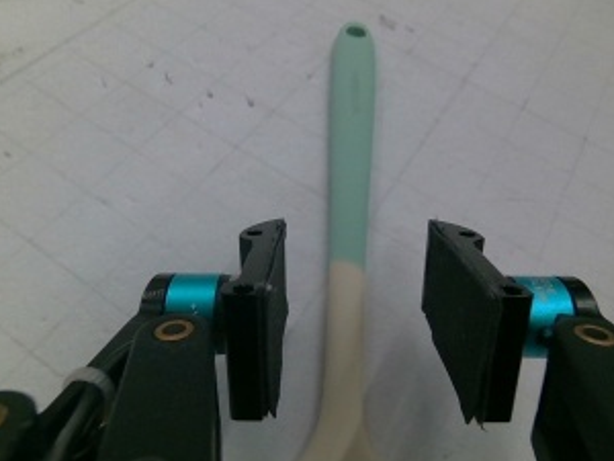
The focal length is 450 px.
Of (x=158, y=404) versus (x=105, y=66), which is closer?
(x=158, y=404)

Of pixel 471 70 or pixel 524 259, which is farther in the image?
pixel 471 70

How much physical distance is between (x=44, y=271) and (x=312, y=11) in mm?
139

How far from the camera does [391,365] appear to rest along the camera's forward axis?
0.11 meters

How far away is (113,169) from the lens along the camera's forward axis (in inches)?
5.26

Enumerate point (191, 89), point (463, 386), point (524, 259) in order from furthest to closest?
point (191, 89), point (524, 259), point (463, 386)

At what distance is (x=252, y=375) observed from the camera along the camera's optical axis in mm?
73

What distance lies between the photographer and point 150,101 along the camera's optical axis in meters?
0.15

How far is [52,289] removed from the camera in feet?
0.37

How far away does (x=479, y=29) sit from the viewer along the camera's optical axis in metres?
0.19

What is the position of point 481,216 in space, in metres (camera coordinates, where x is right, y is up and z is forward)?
(0.054, 0.004, 0.137)

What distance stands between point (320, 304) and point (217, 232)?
35mm

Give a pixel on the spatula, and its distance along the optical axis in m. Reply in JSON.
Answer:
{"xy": [351, 183], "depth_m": 0.136}

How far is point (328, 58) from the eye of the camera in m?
0.17

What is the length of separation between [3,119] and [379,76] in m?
0.13

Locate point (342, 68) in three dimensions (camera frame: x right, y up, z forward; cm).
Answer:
(1.3, 5.8, 16.1)

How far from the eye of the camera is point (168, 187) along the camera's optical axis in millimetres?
132

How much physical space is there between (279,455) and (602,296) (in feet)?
0.33
